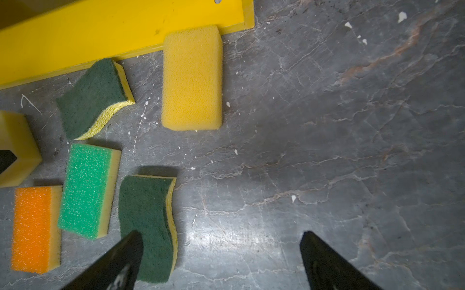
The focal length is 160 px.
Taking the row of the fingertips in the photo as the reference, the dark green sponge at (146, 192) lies above it.
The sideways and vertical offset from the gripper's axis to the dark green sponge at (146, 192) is 8.9 cm to the left and 4.8 cm down.
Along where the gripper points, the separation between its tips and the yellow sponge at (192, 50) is 15.9 cm.
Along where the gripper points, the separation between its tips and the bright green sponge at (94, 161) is 13.0 cm.
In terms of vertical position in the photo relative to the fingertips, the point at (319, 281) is further down.
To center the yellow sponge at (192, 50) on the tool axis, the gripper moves 3.2 cm to the left and 9.4 cm up.
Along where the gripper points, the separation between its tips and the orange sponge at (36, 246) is 9.2 cm.
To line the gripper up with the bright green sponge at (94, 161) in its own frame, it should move 17.2 cm to the left and 3.2 cm down.
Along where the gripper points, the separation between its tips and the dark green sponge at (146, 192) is 9.0 cm.
